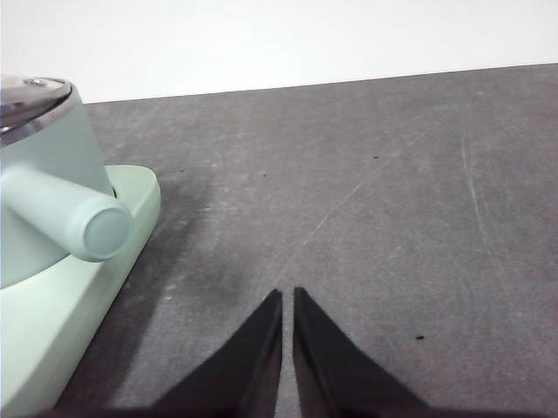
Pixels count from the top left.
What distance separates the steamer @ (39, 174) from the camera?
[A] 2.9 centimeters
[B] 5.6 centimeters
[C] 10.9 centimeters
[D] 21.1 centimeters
D
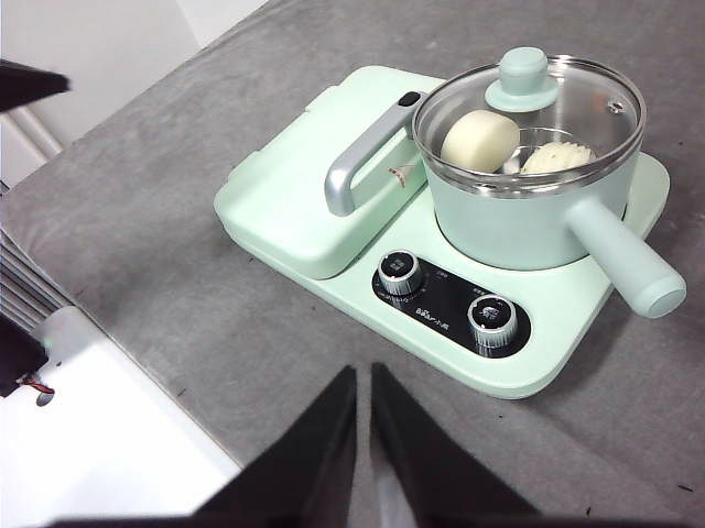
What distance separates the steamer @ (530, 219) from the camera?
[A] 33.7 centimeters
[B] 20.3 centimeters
A
